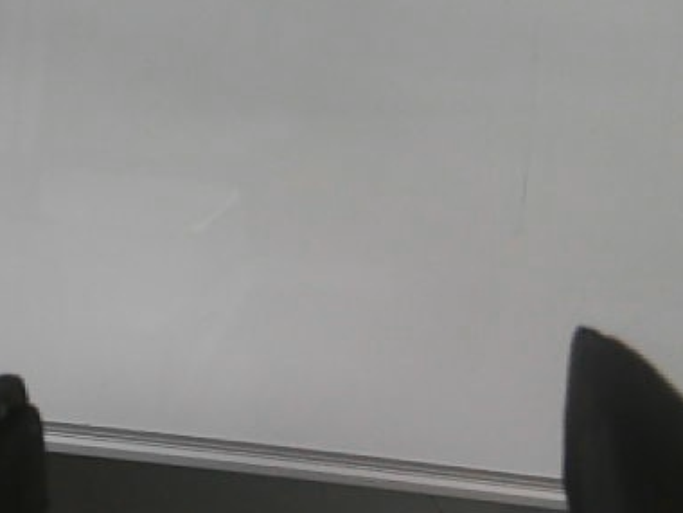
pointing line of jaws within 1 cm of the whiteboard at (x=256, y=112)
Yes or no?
No.
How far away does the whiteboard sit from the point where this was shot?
33 cm.
